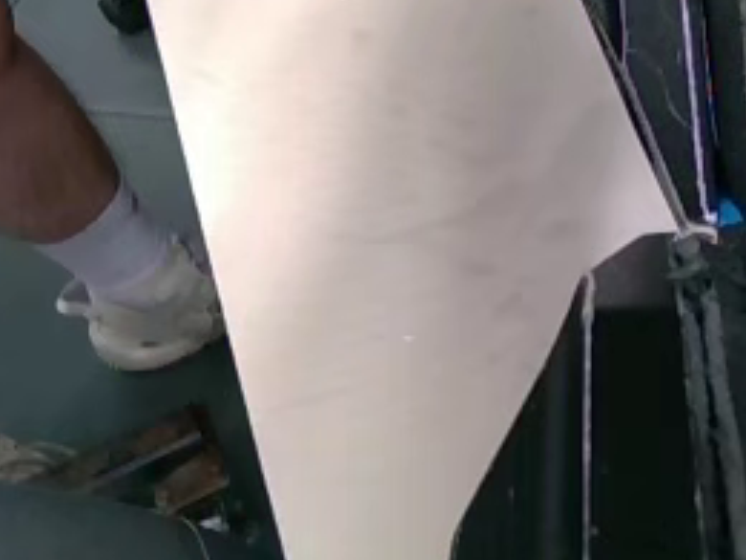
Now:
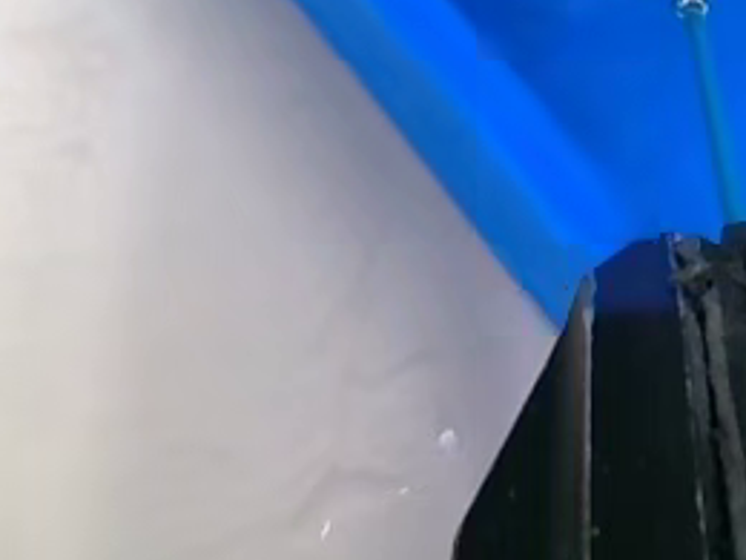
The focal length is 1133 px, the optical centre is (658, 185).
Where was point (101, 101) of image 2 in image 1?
hidden
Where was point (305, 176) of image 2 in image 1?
out of view
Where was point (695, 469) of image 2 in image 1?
on the gripper
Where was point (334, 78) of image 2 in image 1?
out of view
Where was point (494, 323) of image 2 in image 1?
out of view
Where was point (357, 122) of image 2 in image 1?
out of view
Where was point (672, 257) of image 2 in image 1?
on the gripper
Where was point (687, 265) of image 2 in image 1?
on the gripper
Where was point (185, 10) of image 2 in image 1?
out of view
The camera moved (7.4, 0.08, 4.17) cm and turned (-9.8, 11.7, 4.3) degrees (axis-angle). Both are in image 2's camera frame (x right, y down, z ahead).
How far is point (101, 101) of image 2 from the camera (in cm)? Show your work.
In image 1: hidden, so can't triangulate
Depth by eye: about 24.4 cm
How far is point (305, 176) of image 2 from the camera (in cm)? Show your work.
In image 1: out of view, so can't triangulate
Depth by eye: about 23.8 cm
